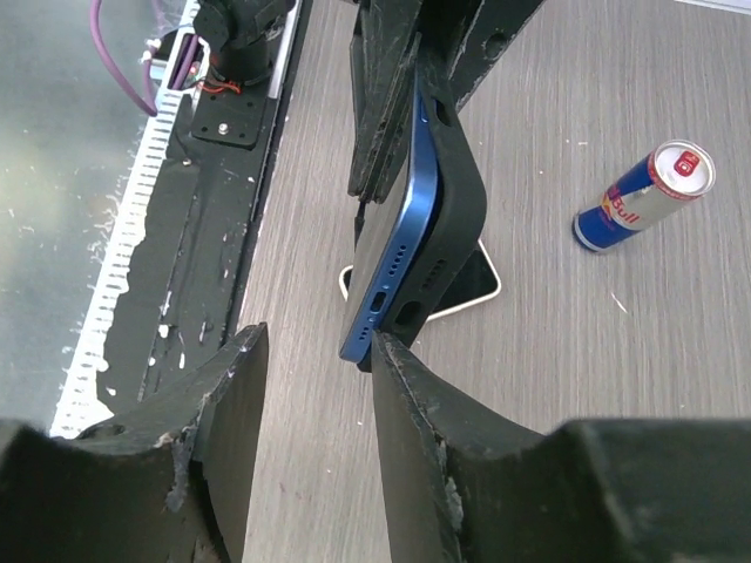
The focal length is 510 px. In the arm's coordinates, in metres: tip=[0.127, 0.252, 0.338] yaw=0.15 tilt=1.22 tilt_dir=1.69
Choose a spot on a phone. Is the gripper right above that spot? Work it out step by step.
Phone: at (396, 225)
Spot straight below the gripper: (290, 420)
Gap right in the picture ≈ 0.016 m
Gap up in the picture ≈ 0.022 m
Picture right, in the arm's axes = (cos(yaw), sin(yaw)) = (cos(0.15), sin(0.15)) = (0.989, 0.149)
Picture up, in the arm's axes = (-sin(yaw), cos(yaw)) = (-0.149, 0.989)
Move = gap right · picture right + gap up · picture up = 0.016 · (0.989, 0.149) + 0.022 · (-0.149, 0.989) = (0.013, 0.024) m
New position = tip + move = (0.127, 0.252) + (0.013, 0.024) = (0.140, 0.276) m
Length of the move = √(0.013² + 0.024²) = 0.027 m
Lined up (within 0.02 m)? 0.027 ≥ 0.02, so no
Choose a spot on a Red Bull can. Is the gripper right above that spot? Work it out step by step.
Red Bull can: at (671, 176)
Spot straight below the gripper: (290, 420)
Gap right in the picture ≈ 0.299 m
Gap up in the picture ≈ 0.185 m
Picture right, in the arm's axes = (cos(yaw), sin(yaw)) = (cos(0.15), sin(0.15)) = (0.989, 0.149)
Picture up, in the arm's axes = (-sin(yaw), cos(yaw)) = (-0.149, 0.989)
Move = gap right · picture right + gap up · picture up = 0.299 · (0.989, 0.149) + 0.185 · (-0.149, 0.989) = (0.268, 0.228) m
New position = tip + move = (0.127, 0.252) + (0.268, 0.228) = (0.395, 0.480) m
Length of the move = √(0.268² + 0.228²) = 0.352 m
Lined up (within 0.02 m)? 0.352 ≥ 0.02, so no
